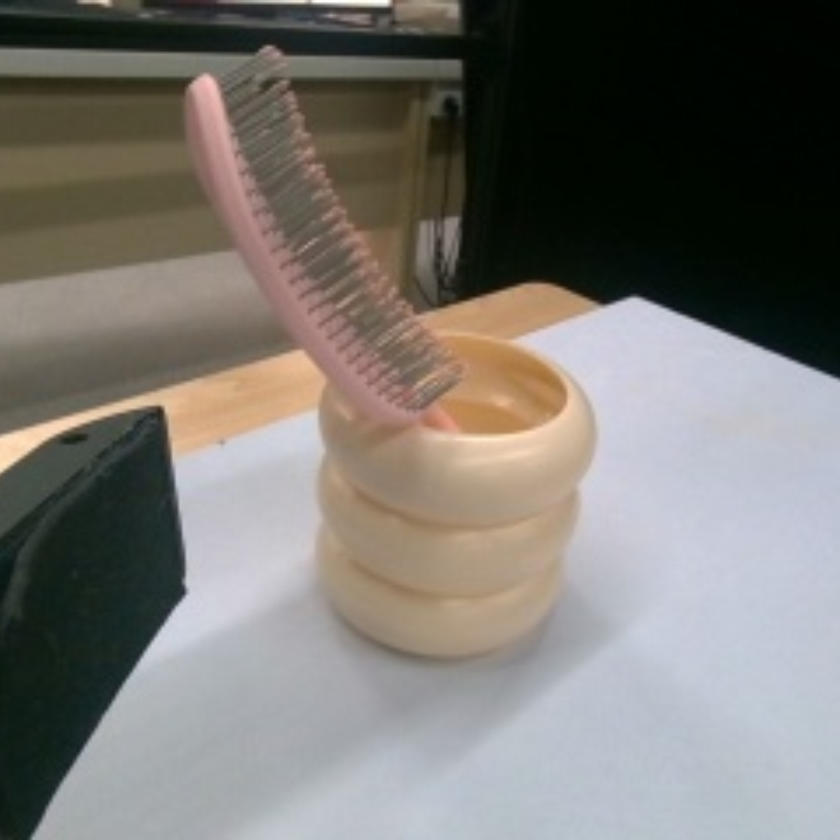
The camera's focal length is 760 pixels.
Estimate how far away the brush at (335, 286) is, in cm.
21.0
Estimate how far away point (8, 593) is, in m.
0.063
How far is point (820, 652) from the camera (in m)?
0.322
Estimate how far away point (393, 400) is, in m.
0.229
